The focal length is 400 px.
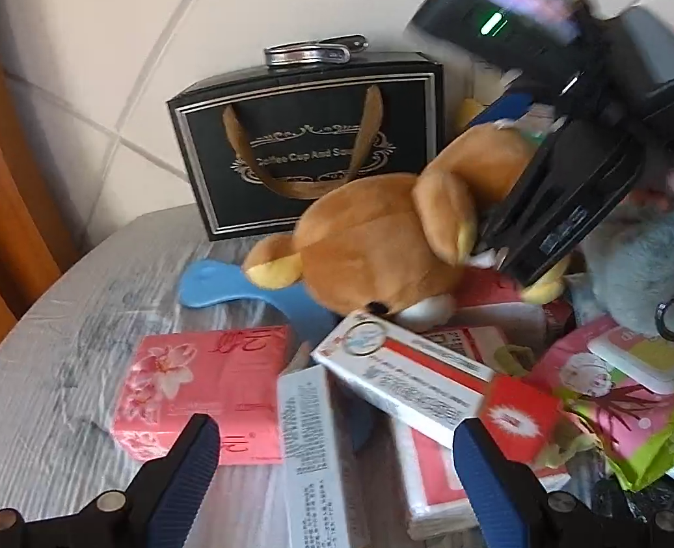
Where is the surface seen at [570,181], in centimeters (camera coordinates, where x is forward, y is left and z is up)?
(12.7, -8.5, 3.6)

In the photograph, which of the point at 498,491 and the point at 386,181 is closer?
the point at 498,491

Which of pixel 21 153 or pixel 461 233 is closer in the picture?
pixel 461 233

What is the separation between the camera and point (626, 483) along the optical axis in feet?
0.364

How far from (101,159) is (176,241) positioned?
0.642 feet

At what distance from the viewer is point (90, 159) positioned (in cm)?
49.9

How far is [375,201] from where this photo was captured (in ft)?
0.705

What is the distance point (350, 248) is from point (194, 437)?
0.144m

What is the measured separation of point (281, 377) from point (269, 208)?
0.256 m

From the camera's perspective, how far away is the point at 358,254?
218 mm

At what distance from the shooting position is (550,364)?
0.611 ft

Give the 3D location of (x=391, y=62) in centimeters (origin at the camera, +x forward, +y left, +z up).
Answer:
(34.5, -5.3, 20.5)

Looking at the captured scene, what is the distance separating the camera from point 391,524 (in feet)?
0.637

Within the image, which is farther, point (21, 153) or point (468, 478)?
point (21, 153)

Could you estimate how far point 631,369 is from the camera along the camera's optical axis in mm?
150

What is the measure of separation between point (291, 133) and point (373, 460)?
0.305m

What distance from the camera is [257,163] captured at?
395 mm

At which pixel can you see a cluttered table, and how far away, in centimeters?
(28, 398), 29.5 centimeters
